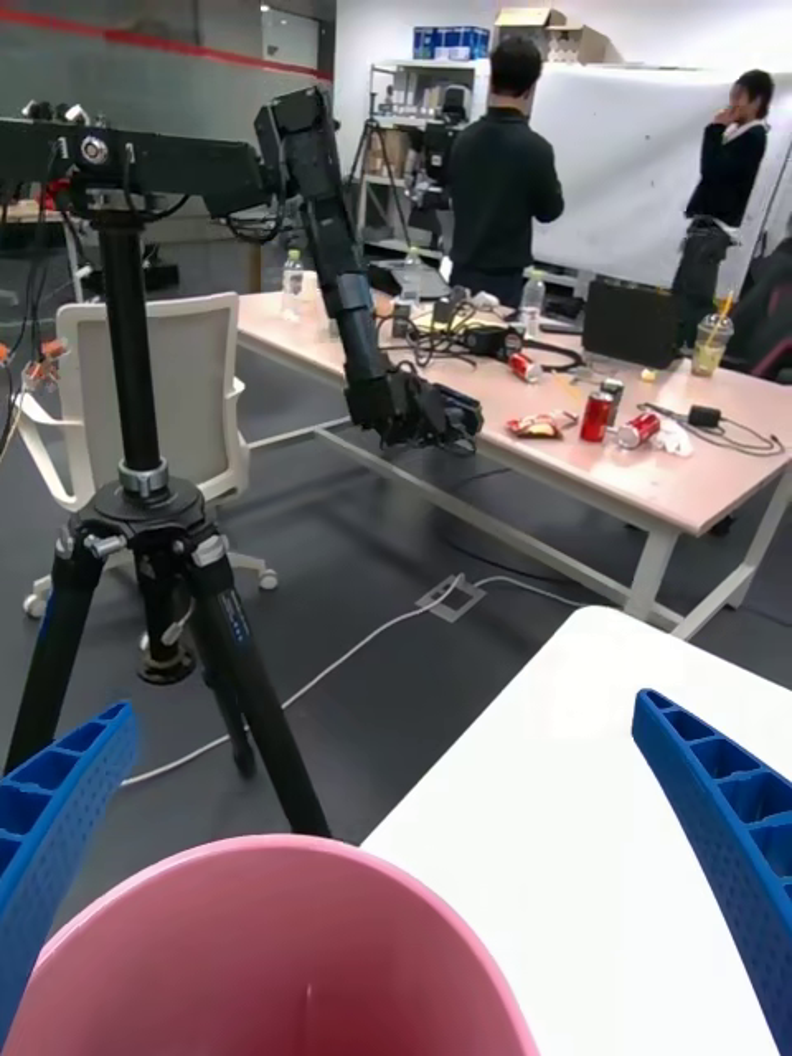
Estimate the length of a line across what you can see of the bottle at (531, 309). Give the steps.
True size ~ 21.9 cm
Edge pixels: (527, 337), (537, 272)
Apparent size = sqrt((537 - 527)**2 + (337 - 272)**2) = 66 px
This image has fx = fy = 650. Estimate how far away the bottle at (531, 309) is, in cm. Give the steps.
Depth = focal length * true size / apparent size = 650 * 21.9 / 66 = 215.7 cm
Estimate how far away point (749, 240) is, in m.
4.836
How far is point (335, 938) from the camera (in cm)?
25.0
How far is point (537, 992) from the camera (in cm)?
39.9
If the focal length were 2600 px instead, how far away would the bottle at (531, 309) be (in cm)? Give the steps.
Depth = focal length * true size / apparent size = 2600 * 21.9 / 66 = 862.7 cm
